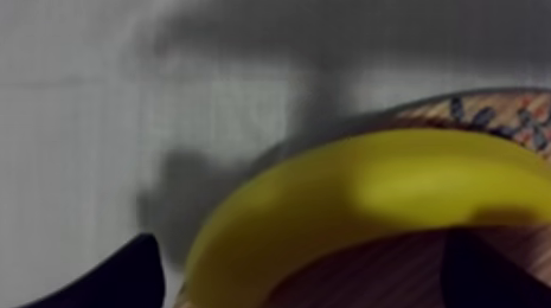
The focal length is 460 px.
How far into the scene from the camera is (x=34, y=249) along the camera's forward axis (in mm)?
225

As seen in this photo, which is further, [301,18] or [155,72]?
[155,72]

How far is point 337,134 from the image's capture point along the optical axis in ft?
0.56

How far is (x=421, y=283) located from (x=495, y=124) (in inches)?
2.58

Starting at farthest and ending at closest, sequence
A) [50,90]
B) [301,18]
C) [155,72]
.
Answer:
1. [50,90]
2. [155,72]
3. [301,18]

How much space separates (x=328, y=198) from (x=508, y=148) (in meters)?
0.06

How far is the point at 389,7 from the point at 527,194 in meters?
0.09

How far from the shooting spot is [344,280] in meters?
0.17

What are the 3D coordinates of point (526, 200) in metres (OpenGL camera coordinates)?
(0.078, -0.015, -0.129)

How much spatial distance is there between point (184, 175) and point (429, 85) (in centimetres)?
10.6

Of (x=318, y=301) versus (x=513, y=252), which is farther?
(x=318, y=301)

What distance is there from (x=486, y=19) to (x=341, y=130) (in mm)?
69

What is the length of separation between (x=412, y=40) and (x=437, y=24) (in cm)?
1.1

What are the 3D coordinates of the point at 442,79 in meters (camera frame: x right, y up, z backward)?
(0.061, 0.027, -0.159)

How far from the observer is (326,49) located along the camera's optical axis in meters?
0.17

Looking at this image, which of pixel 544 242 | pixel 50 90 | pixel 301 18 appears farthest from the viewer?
pixel 50 90

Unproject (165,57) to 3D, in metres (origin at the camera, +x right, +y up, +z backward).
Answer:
(-0.048, 0.041, -0.192)

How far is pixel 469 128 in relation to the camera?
0.493 feet

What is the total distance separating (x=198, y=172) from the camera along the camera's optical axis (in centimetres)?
19.0

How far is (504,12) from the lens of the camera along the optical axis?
15.0 centimetres

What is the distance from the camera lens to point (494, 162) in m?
0.13

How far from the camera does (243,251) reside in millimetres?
145

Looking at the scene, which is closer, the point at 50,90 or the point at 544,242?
the point at 544,242
